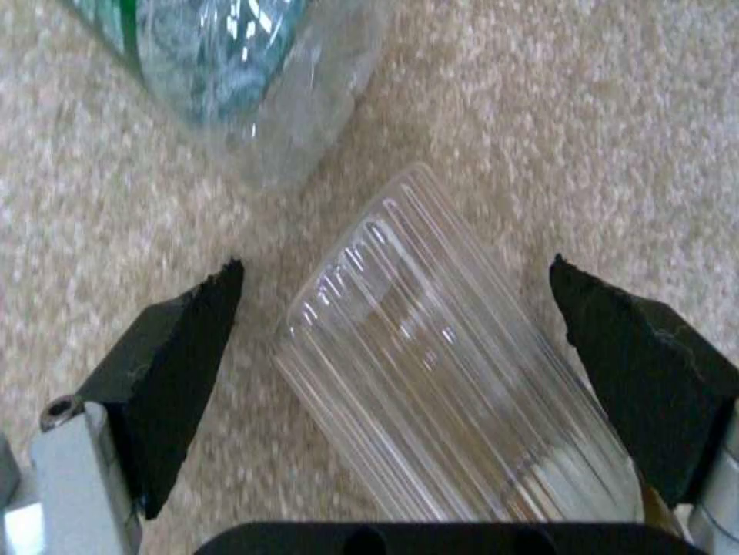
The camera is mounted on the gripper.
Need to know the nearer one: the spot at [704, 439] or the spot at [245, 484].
the spot at [704, 439]
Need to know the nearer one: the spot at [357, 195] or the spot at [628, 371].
the spot at [628, 371]
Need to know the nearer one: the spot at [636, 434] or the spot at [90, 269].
the spot at [636, 434]
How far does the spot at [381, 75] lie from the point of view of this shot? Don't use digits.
one hundred fifty millimetres
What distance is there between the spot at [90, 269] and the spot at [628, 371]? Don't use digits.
one hundred seventy-two millimetres
